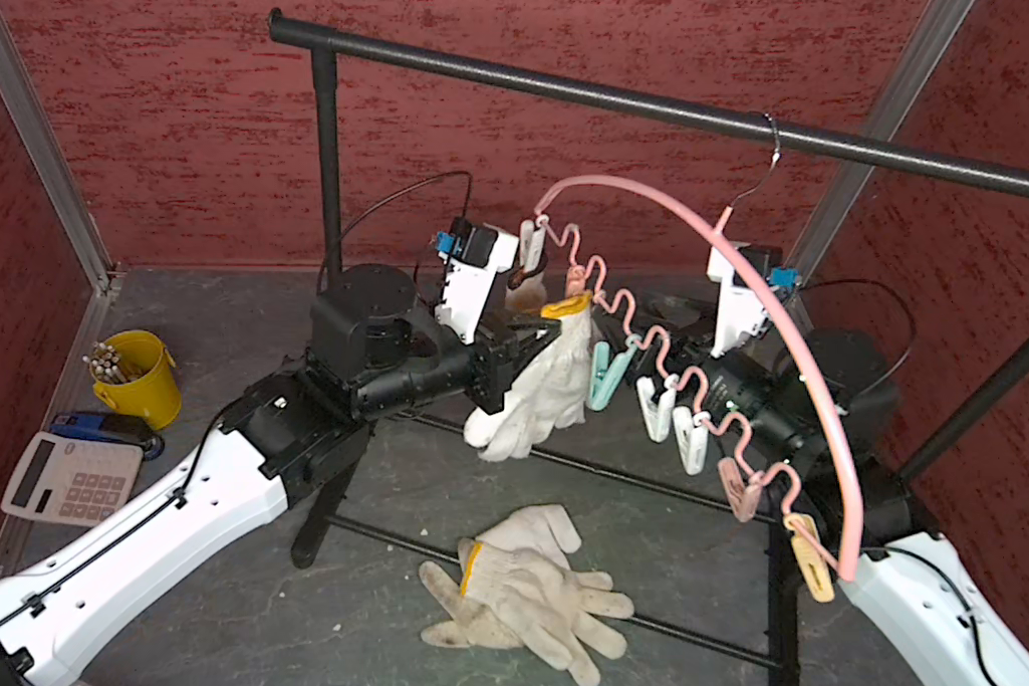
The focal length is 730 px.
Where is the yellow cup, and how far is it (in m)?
(131, 371), 0.944 m
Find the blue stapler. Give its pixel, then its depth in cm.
(114, 428), 97.7 cm
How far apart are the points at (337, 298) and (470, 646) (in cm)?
53.6
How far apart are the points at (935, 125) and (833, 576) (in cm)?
72.5
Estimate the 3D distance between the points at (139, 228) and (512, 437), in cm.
78.7
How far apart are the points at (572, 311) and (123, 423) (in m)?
0.645
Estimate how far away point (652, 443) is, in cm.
62.6
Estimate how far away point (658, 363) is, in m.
0.584
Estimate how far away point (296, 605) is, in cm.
87.8
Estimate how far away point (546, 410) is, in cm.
74.0
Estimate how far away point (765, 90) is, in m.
1.000
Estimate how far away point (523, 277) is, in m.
0.753
